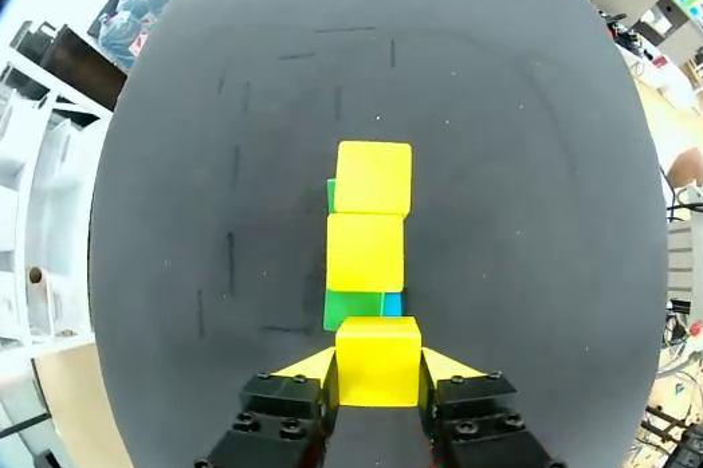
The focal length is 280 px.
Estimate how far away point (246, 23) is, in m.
0.214
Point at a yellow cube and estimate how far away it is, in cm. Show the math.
Pixel: (374, 170)
Endpoints: (335, 176), (410, 179)
Span in pixels = sqrt((410 - 335)^2 + (179 - 176)^2) = 75 px
Physical span ≈ 3.1 cm
Depth = focal length * physical span / span in pixels = 280 * 3.1 / 75 = 11.6 cm
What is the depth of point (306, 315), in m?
0.195
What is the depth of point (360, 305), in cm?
12.7
